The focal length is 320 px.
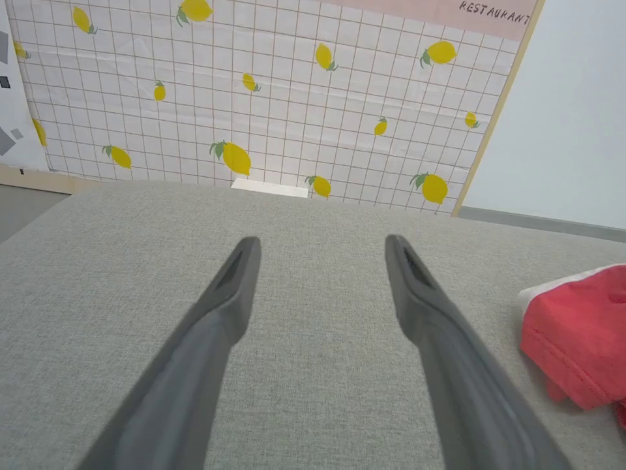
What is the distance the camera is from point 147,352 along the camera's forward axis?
0.728 ft

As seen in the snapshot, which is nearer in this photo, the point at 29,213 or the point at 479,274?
the point at 479,274

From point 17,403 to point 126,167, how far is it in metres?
0.934

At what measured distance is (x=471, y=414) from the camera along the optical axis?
73 mm

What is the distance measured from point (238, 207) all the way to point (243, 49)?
57.3 centimetres

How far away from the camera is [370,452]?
0.190 meters

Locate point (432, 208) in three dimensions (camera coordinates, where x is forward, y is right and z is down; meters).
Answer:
(1.003, 0.367, -0.084)

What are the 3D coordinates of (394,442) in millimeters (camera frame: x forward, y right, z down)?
(196, 49, 125)

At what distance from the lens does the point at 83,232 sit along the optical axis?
32.8 centimetres

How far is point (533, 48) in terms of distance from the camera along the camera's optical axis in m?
0.910

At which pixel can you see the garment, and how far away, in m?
(623, 326), 0.226 m

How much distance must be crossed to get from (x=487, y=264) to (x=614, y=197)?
4.105 ft

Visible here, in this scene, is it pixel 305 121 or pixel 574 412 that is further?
pixel 305 121

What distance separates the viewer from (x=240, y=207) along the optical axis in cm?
40.7

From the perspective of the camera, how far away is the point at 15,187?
102.1 cm

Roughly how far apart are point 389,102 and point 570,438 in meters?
0.803

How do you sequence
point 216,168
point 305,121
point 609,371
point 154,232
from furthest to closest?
point 216,168, point 305,121, point 154,232, point 609,371

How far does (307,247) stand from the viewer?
347 millimetres
